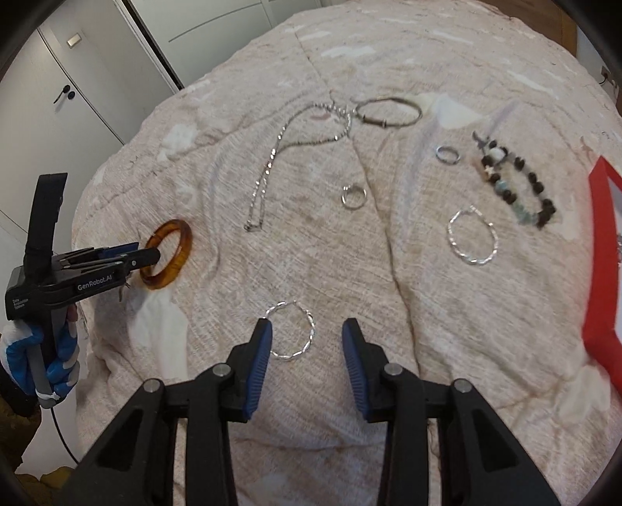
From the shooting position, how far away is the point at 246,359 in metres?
0.08

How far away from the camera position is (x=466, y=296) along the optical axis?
0.11 metres

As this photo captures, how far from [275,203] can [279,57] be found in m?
0.42

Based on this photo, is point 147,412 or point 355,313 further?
point 355,313

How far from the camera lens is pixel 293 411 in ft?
0.39

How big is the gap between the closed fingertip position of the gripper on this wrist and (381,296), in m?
0.04

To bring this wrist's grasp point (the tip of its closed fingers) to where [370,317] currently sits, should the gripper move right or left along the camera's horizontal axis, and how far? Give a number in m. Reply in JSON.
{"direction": "right", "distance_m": 0.035}

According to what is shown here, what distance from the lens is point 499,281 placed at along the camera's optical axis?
109mm

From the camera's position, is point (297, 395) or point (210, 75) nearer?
point (297, 395)

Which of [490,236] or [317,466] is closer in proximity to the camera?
[317,466]

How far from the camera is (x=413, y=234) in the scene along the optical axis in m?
0.14

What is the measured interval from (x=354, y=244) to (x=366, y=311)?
44 mm

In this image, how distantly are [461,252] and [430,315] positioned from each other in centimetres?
4.4

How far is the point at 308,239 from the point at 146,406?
13.9cm

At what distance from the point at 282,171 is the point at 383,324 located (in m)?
0.15

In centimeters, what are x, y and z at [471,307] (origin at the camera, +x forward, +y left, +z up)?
(10.9, -9.1, -2.5)

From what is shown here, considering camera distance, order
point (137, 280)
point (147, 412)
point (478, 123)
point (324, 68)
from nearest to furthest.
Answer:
point (147, 412), point (478, 123), point (137, 280), point (324, 68)

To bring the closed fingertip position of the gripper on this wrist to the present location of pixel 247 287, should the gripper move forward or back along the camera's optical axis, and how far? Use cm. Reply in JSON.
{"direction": "forward", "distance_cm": 3.6}

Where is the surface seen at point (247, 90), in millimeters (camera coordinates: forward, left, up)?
(284, 91, 260)

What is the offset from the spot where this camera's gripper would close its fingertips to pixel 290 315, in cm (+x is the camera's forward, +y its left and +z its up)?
(2.1, 1.2, 0.2)

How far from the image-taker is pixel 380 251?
0.473 ft

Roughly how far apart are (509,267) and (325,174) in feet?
0.49

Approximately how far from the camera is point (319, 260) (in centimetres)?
15.7

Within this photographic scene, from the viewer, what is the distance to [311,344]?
5.45 inches

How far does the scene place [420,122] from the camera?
6.88 inches

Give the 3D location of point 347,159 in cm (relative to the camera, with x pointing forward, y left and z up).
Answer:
(17.9, -3.2, 8.3)

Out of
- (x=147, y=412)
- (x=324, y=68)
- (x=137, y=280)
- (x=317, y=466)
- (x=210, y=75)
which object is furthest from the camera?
(x=210, y=75)
